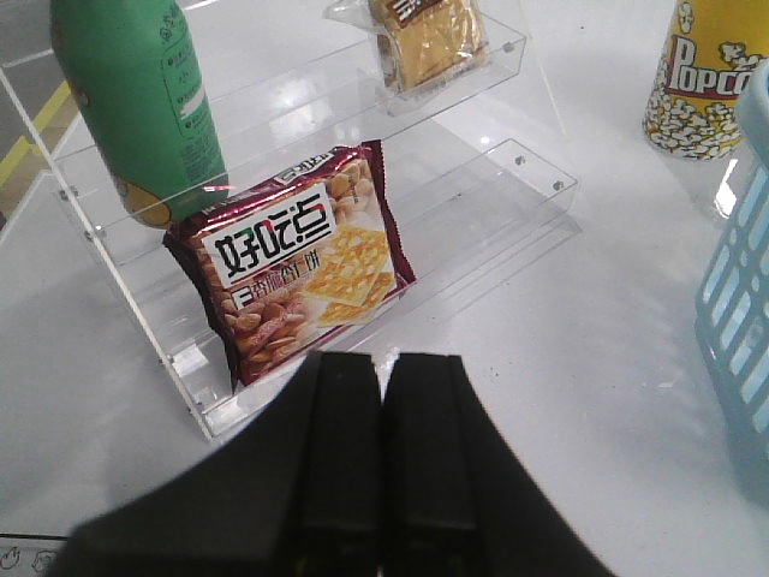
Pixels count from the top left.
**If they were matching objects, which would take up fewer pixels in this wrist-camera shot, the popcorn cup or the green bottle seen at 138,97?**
the popcorn cup

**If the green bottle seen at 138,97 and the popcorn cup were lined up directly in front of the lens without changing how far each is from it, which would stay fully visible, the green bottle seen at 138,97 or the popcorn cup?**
the green bottle

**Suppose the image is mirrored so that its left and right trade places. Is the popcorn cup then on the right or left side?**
left

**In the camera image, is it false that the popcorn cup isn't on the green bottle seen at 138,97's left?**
no

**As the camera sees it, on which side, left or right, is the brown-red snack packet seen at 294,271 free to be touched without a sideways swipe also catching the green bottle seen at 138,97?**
right

